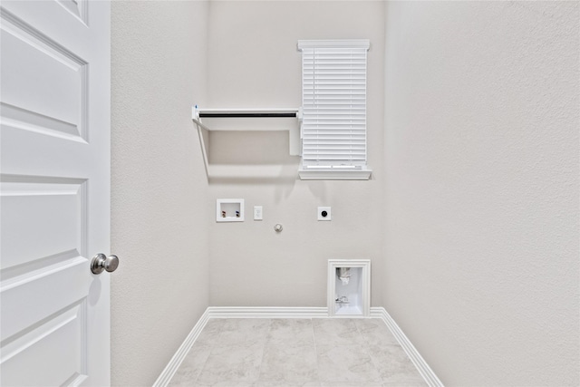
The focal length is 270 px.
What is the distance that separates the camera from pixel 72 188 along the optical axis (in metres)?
0.78

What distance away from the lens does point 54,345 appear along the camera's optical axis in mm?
710

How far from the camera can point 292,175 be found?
87.9 inches

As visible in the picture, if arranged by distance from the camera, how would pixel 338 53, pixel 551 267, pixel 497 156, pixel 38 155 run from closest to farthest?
pixel 38 155 → pixel 551 267 → pixel 497 156 → pixel 338 53

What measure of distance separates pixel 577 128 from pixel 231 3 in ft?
7.80

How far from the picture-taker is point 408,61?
69.1 inches

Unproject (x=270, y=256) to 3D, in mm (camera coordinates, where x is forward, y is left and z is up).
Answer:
(2244, 159, -511)

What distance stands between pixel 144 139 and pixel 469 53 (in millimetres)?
1458

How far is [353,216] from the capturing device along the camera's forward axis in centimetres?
224

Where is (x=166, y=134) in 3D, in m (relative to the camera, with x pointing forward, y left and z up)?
(1.47, 0.66, 0.32)

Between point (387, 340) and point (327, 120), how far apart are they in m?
1.67

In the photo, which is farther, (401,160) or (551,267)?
(401,160)

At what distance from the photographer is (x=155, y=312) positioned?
1369 millimetres

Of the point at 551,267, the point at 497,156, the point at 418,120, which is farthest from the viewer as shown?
the point at 418,120

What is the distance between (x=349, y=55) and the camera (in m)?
2.17

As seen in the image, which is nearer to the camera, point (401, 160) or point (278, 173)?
point (401, 160)

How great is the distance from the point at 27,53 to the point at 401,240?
1.97 m

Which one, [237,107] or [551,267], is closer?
[551,267]

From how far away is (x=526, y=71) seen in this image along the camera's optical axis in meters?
0.87

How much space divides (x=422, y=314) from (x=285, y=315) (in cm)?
107

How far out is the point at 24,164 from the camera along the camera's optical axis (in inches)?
24.8

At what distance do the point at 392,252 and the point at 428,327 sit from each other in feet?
2.01

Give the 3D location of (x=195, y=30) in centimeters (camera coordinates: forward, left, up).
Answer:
(193, 67, 115)
